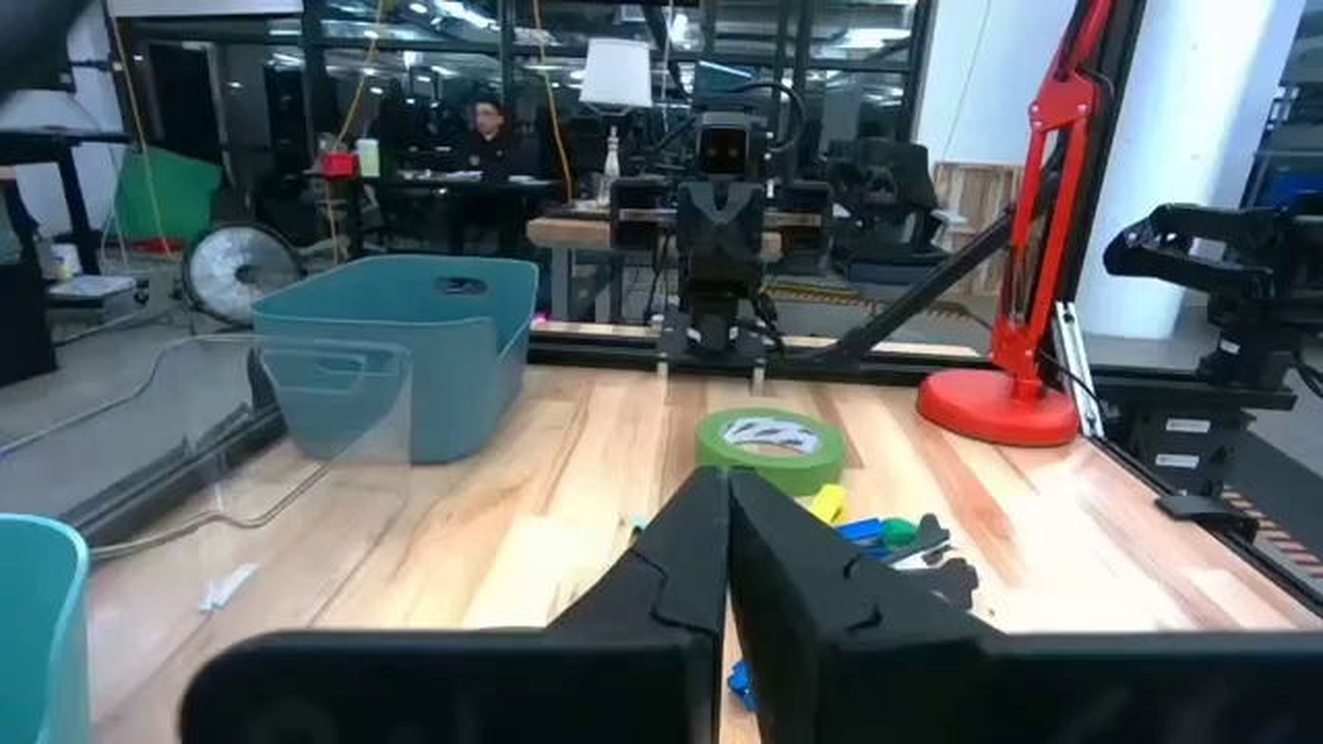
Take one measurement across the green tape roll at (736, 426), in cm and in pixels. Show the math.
Physical size ≈ 12.1 cm
Edges: (702, 422), (842, 471)
Apparent size = √((842 - 702)² + (471 - 422)²) = 148 px
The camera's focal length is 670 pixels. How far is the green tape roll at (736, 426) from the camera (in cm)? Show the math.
Distance from the camera = focal length · physical size / apparent size = 670 · 12.1 / 148 = 54.8 cm
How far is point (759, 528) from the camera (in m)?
0.082
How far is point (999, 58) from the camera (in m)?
4.417
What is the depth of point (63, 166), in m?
3.470
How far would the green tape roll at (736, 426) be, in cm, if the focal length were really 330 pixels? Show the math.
Distance from the camera = focal length · physical size / apparent size = 330 · 12.1 / 148 = 27.0 cm
